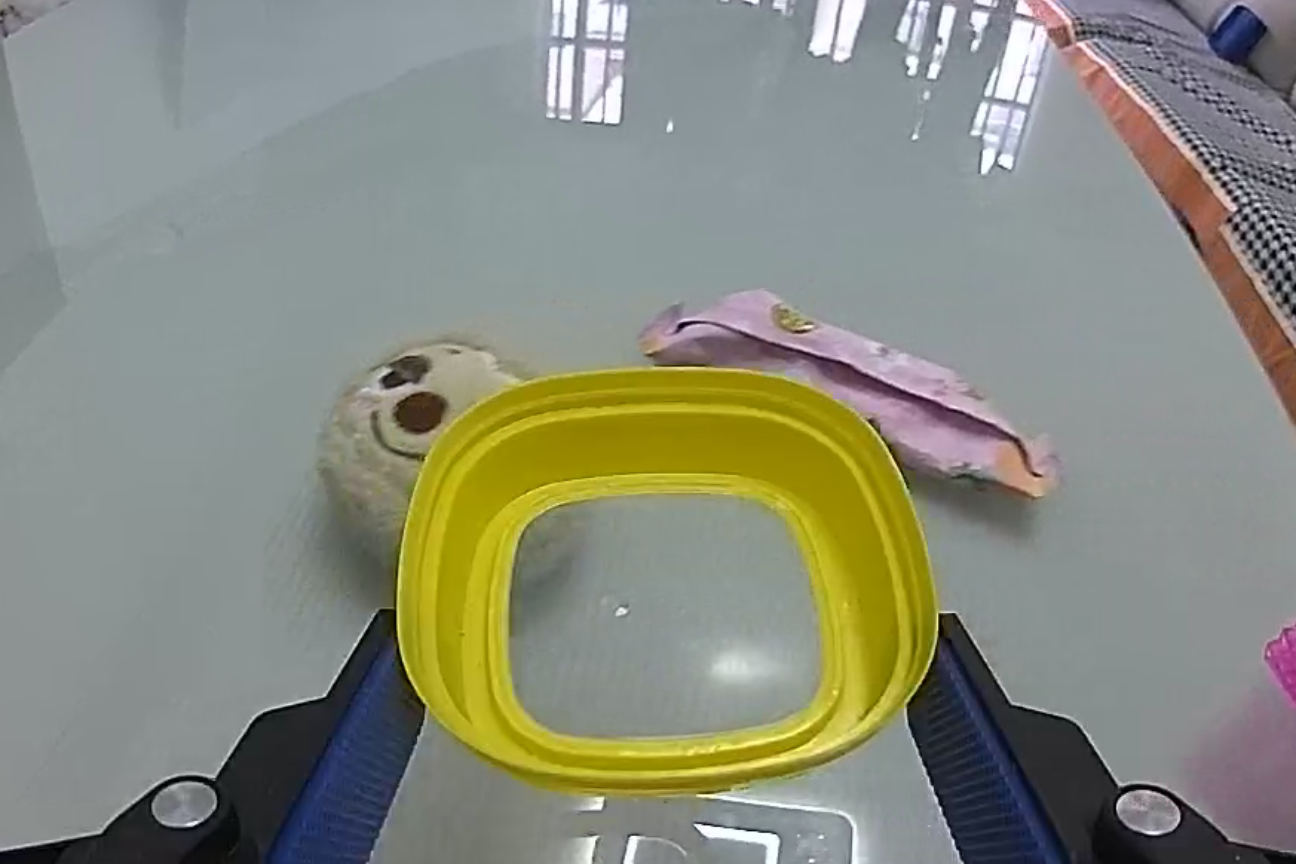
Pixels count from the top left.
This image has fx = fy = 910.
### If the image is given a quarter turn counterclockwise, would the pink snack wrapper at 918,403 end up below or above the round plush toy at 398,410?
Above

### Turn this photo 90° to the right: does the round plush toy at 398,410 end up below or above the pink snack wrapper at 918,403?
Above

